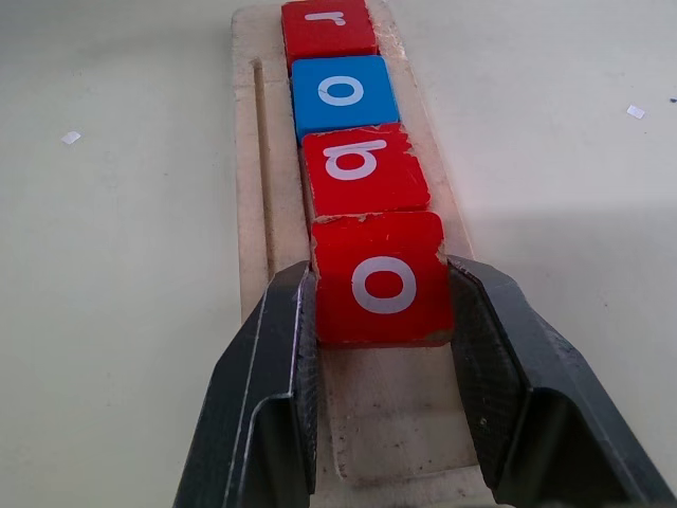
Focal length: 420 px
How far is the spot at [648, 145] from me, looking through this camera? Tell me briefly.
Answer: The spot at [648, 145] is at a depth of 13.2 centimetres.
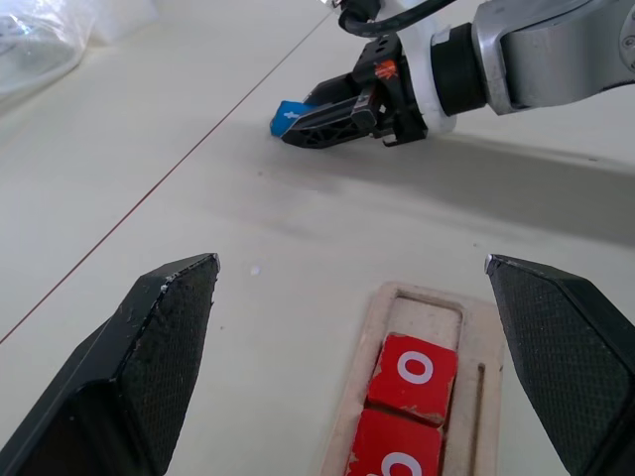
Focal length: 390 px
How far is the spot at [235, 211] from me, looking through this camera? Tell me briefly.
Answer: The spot at [235, 211] is at a depth of 24.1 centimetres.
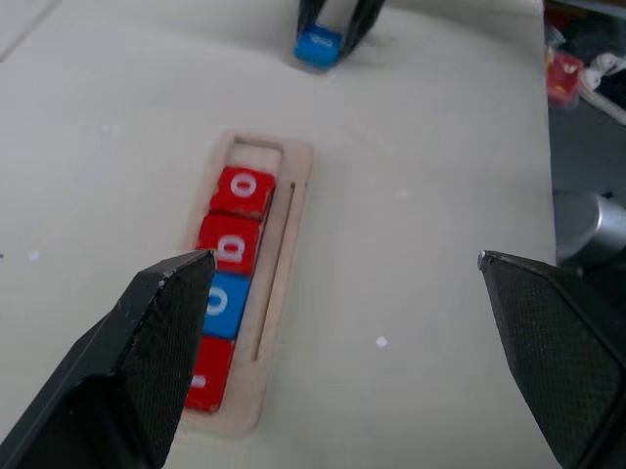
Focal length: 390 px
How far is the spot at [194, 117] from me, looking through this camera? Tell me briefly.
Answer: The spot at [194, 117] is at a depth of 25.0 centimetres.
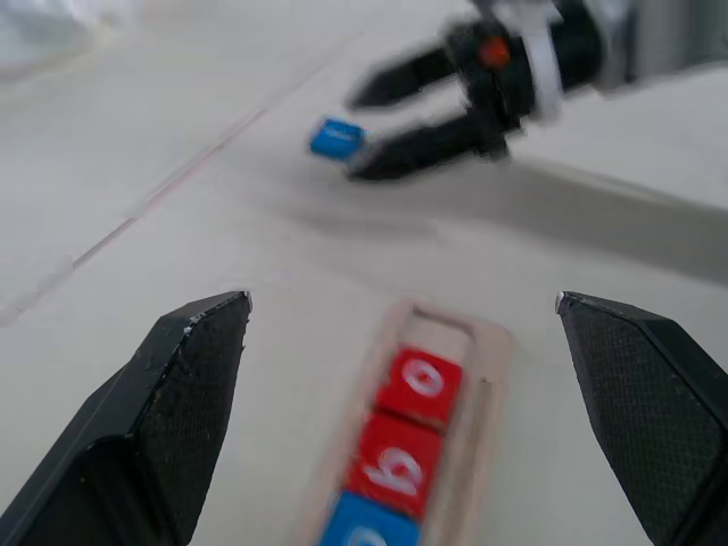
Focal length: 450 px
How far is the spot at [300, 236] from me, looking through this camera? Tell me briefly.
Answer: The spot at [300, 236] is at a depth of 25.5 centimetres.
